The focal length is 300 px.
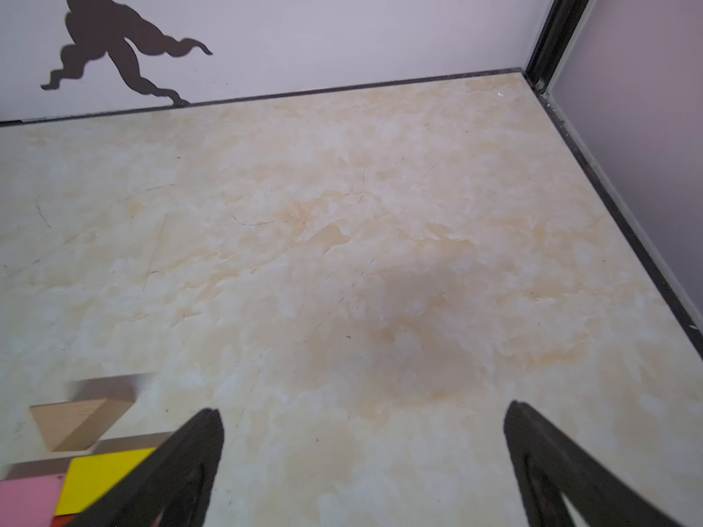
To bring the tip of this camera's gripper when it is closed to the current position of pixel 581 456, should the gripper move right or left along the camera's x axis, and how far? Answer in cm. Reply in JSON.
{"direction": "right", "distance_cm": 5.0}

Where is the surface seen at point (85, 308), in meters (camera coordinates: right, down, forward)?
(-0.255, 0.039, 0.295)

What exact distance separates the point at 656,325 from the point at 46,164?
0.707 metres

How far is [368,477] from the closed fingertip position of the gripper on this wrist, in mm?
154

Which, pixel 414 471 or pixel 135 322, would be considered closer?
pixel 414 471

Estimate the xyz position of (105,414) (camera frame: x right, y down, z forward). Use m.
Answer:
(-0.186, 0.107, 0.235)

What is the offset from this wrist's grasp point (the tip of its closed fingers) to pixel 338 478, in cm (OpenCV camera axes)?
(-1.3, 9.6, 12.1)

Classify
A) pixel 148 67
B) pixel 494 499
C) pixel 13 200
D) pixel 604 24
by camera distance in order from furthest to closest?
pixel 148 67 > pixel 13 200 > pixel 604 24 > pixel 494 499

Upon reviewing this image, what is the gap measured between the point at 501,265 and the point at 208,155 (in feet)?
1.228

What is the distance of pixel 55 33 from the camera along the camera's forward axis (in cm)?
39.2

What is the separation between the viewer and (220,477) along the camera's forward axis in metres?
0.224

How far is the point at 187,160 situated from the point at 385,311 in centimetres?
31.3

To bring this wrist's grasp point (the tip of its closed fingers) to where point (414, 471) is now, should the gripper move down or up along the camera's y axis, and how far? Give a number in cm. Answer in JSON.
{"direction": "down", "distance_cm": 9.2}

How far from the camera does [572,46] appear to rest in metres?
0.381

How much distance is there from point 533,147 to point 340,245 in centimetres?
27.3

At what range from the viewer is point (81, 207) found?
35.9cm

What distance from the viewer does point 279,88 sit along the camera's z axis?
0.457m

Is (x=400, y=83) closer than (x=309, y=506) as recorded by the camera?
No

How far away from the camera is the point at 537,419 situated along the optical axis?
8.2 centimetres

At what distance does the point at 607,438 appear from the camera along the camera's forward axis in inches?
8.53

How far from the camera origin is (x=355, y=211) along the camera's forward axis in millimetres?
330

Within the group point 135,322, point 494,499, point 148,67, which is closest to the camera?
point 494,499

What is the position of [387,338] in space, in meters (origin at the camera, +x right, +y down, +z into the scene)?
(0.032, 0.061, 0.263)

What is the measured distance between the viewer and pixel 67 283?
1.015 feet

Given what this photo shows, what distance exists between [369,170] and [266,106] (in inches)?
7.65

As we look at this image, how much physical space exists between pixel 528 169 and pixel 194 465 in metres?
0.395
